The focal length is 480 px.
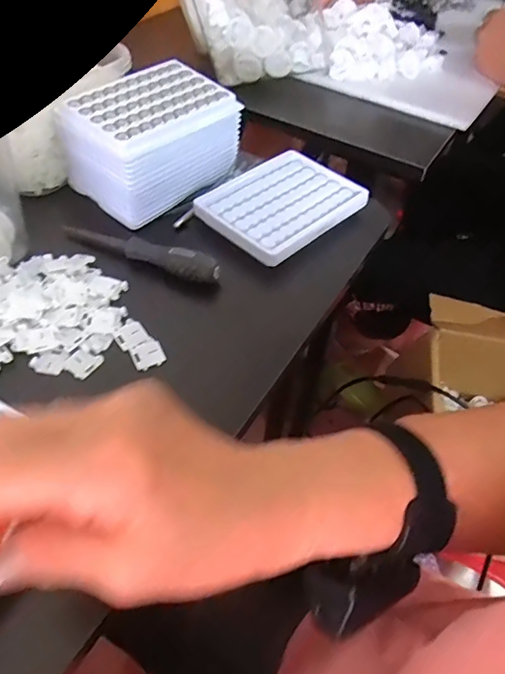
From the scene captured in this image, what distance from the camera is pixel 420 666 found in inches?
8.72

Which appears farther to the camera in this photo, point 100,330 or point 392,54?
point 392,54

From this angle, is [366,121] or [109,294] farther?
[366,121]

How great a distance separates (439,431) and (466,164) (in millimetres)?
537

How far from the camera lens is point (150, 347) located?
337 mm

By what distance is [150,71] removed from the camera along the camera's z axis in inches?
16.94

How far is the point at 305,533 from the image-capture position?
0.668 ft

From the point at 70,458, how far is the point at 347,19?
684 millimetres

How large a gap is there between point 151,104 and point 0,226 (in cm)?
15.7

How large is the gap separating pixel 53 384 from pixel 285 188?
0.266 metres

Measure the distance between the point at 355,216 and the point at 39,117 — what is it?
28.8 cm

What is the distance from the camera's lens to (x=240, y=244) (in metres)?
0.406

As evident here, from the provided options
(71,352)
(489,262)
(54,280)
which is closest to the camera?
(71,352)

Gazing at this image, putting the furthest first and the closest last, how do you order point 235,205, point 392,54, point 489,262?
1. point 489,262
2. point 392,54
3. point 235,205

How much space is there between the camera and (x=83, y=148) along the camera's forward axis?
1.306 ft

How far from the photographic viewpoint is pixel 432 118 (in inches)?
22.29

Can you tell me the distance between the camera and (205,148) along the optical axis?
0.427 metres

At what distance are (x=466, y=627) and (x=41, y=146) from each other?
1.481ft

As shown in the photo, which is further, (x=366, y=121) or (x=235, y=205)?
(x=366, y=121)

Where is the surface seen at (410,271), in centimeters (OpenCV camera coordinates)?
(27.5, -11.3, 84.5)

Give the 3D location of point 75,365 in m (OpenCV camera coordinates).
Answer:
(-0.120, 0.020, 0.329)

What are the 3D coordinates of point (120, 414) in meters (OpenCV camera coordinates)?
(-0.048, 0.028, 0.177)

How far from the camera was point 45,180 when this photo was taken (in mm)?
441
